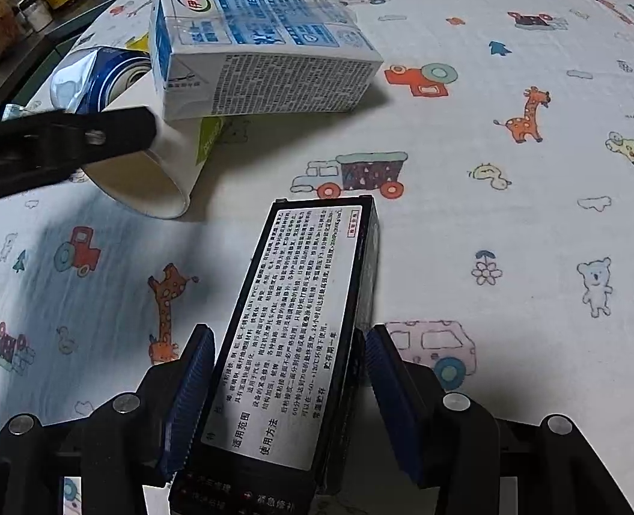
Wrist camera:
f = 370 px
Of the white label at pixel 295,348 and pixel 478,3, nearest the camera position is the white label at pixel 295,348.
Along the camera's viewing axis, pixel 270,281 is five inches out.
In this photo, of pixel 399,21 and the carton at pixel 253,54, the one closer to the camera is the carton at pixel 253,54.
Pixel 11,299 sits eight inches from the camera.
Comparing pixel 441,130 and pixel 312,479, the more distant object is pixel 441,130.
